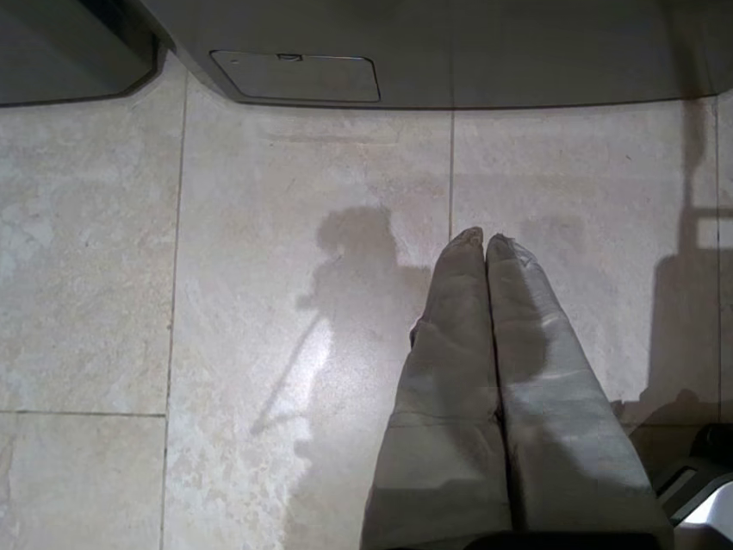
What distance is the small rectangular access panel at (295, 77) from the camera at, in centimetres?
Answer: From the lens, the small rectangular access panel at (295, 77) is about 61.8 centimeters away.
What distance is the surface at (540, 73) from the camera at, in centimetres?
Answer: From the lens, the surface at (540, 73) is about 58.1 centimeters away.
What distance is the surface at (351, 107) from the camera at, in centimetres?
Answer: From the lens, the surface at (351, 107) is about 70.0 centimeters away.
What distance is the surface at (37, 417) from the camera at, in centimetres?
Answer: From the lens, the surface at (37, 417) is about 73.0 centimeters away.
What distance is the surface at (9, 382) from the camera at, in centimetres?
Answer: From the lens, the surface at (9, 382) is about 73.4 centimeters away.
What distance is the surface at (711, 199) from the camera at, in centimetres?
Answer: From the lens, the surface at (711, 199) is about 65.2 centimeters away.
